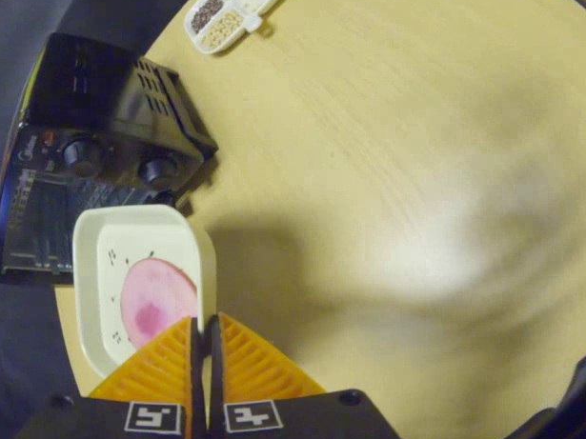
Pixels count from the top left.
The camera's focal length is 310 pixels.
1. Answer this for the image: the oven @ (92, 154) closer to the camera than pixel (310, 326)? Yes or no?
Yes.
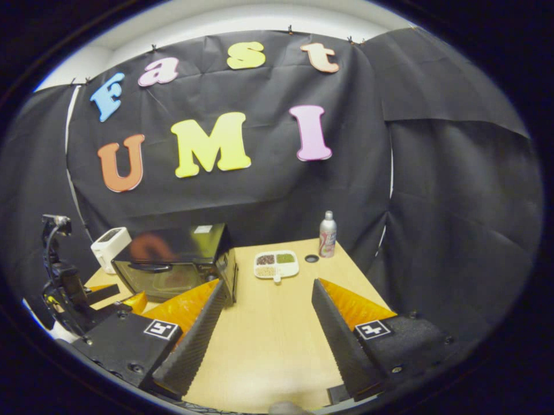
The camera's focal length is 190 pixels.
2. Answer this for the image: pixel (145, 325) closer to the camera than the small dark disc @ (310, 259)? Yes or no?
Yes.
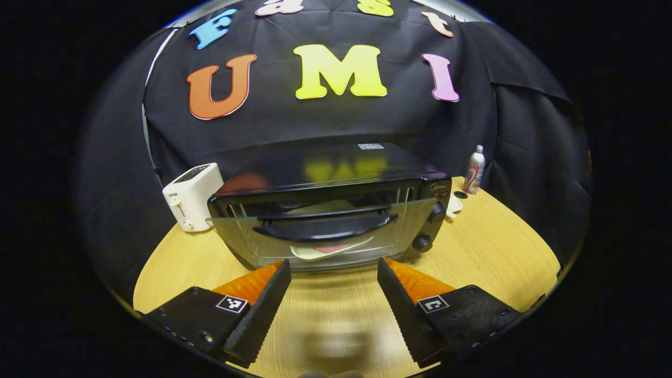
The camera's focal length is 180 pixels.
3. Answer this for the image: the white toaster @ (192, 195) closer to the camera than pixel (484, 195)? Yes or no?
Yes.
